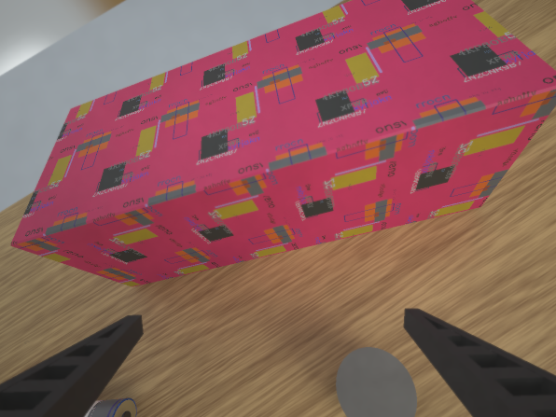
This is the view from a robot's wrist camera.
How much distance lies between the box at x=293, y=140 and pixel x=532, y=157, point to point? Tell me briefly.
The distance is about 0.156 m.

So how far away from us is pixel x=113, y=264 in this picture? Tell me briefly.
Depth: 0.157 m.

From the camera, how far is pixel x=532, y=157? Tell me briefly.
Approximately 0.161 m.

